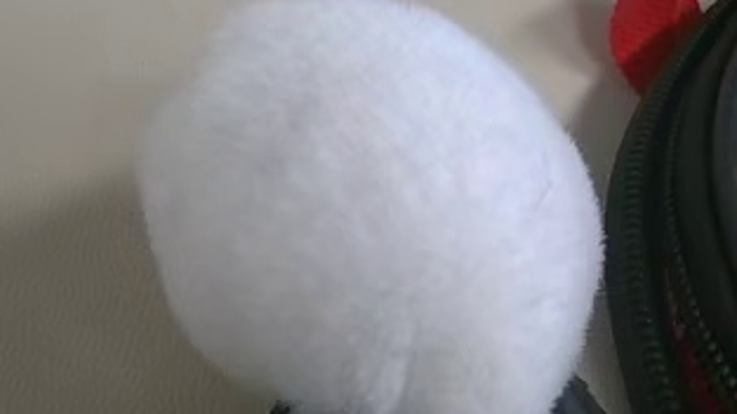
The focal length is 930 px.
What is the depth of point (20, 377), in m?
0.10
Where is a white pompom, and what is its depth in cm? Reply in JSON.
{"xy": [375, 229], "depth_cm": 6.7}
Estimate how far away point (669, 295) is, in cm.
11.8
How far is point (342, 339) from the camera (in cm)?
6.7
